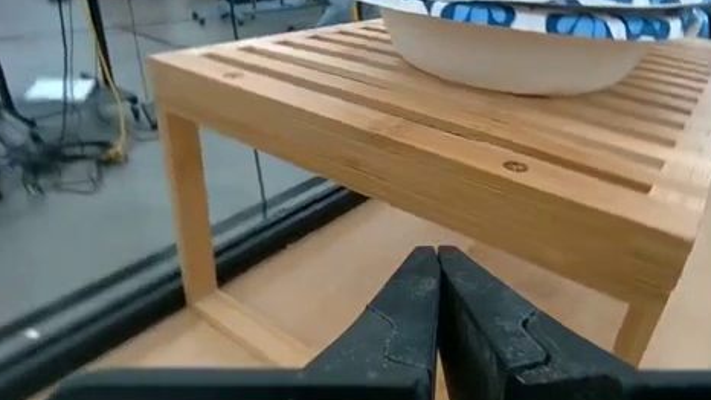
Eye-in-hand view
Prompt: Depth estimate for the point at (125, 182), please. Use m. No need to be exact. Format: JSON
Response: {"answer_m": 2.2}

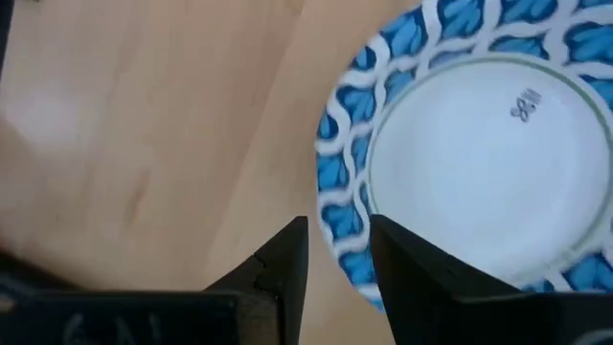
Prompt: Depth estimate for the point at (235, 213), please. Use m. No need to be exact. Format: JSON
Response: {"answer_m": 0.2}

